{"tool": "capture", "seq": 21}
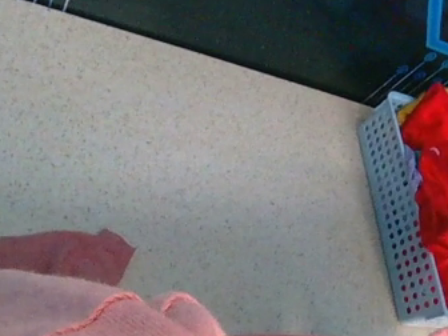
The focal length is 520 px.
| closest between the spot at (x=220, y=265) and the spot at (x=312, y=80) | the spot at (x=220, y=265) |
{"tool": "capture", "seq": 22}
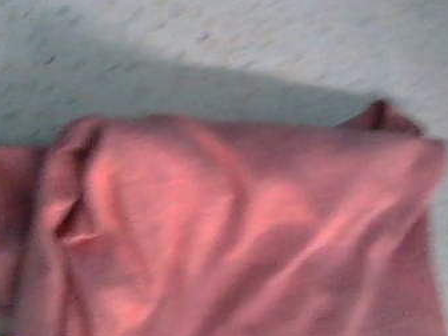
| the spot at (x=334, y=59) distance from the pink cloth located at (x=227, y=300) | 16.2 cm |
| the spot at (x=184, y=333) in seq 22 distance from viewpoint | 21.9 cm |
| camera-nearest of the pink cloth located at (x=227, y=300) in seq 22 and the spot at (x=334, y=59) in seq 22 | the pink cloth located at (x=227, y=300) in seq 22 |
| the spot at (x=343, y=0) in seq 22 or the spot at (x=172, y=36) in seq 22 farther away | the spot at (x=343, y=0) in seq 22 |
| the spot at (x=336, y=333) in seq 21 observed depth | 63.1 cm |
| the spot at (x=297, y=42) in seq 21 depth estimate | 74.2 cm |
